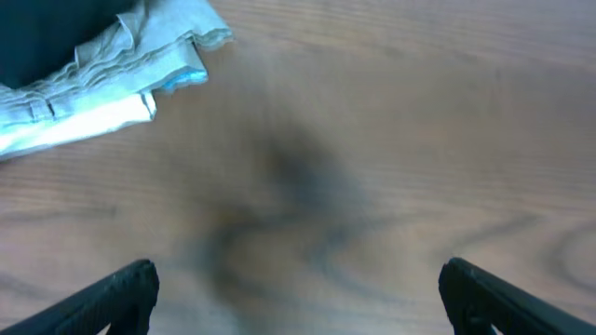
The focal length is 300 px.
Q1. My camera shows the black garment at pixel (x=47, y=26); should I move up or down in this frame to point straight at it? Reply in plain English.
A1. It's up.

Q2. How far is the black garment at pixel (x=47, y=26) from me, looking through this camera in millimetres? No need to be exact. Reply in plain English.
A2. Approximately 227 mm.

Q3. Operator question: is the black garment at pixel (x=47, y=26) on the right of the gripper? (Y/N)
A3. N

